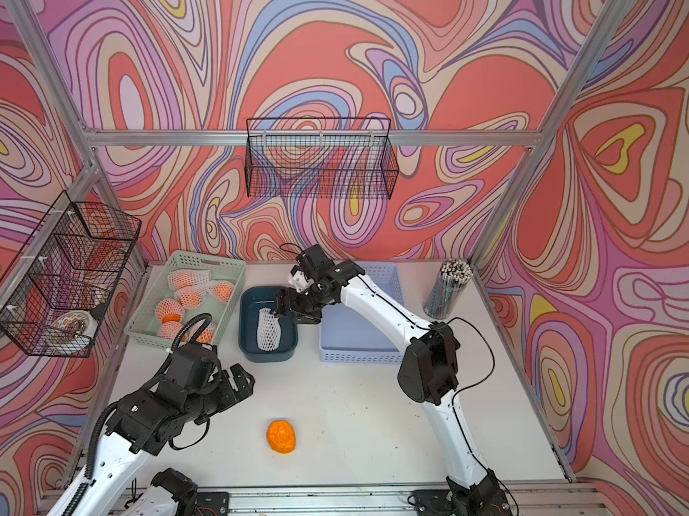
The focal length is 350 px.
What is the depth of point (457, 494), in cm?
66.5
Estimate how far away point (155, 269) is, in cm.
121.7
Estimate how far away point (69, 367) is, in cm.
88.0
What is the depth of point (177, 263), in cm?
116.4
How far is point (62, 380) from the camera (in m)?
0.851
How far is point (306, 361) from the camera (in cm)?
97.6
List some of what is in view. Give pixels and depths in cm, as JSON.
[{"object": "item in left wire basket", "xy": [74, 328], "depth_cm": 71.5}, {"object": "cup of pencils", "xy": [454, 274], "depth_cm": 94.1}, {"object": "netted orange back right", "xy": [221, 290], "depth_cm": 107.1}, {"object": "netted orange left middle", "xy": [167, 306], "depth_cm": 101.0}]
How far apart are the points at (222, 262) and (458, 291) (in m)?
0.721
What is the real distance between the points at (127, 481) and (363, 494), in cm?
53.5
